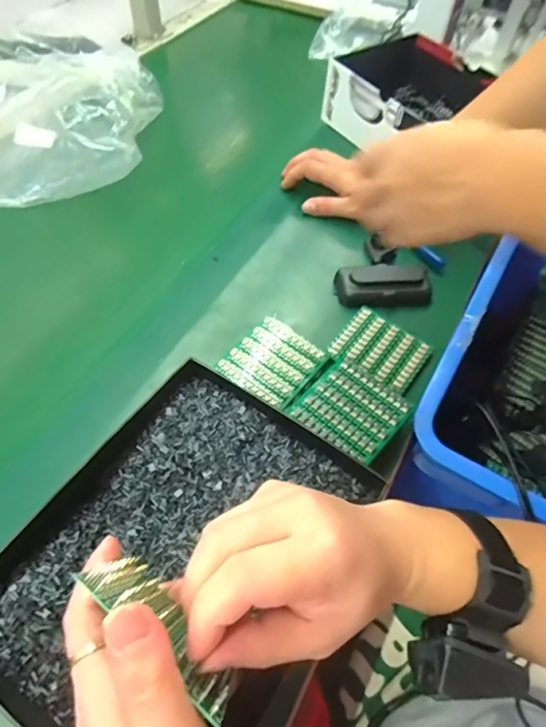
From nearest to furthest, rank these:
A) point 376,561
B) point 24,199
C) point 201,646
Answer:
1. point 201,646
2. point 376,561
3. point 24,199

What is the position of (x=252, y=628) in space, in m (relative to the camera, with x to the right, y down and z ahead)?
(-0.009, 0.122, 0.212)

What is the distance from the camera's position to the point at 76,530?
321 mm

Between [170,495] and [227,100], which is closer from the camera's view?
[170,495]

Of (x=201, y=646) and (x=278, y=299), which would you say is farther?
(x=278, y=299)

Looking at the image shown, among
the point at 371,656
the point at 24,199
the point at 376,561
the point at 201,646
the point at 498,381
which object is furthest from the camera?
the point at 498,381

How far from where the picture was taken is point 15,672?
0.274 meters

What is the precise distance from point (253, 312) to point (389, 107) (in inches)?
13.93

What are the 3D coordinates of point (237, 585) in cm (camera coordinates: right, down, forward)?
(-1.5, 9.4, 19.5)

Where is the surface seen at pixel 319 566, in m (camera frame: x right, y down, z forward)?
(0.021, 0.090, 0.203)

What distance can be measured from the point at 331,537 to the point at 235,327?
31.7 cm

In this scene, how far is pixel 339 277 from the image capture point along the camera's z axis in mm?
532

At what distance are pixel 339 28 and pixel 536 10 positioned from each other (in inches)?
13.76

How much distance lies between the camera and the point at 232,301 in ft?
1.706

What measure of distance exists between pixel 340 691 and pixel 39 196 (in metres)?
0.681

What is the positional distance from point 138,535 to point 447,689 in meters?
0.214

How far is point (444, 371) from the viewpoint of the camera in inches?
17.95

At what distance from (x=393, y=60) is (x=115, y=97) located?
0.443m

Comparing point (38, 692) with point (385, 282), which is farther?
point (385, 282)

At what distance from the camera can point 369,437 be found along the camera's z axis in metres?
0.399

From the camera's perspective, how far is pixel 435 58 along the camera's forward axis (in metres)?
0.731

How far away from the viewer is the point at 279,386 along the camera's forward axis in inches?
17.62

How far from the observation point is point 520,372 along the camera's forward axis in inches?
29.86
